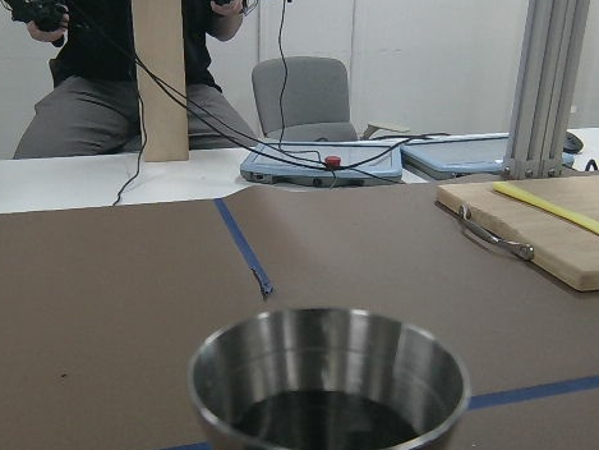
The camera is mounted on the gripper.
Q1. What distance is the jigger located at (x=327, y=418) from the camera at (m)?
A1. About 0.185 metres.

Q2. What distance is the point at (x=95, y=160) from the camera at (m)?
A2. About 1.238 metres.

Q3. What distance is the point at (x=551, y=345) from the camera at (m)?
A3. About 0.393 metres.

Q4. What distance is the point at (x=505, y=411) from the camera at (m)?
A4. About 0.328 metres.

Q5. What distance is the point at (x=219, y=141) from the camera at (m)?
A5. About 1.446 metres.

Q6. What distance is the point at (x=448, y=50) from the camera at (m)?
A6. About 2.784 metres.

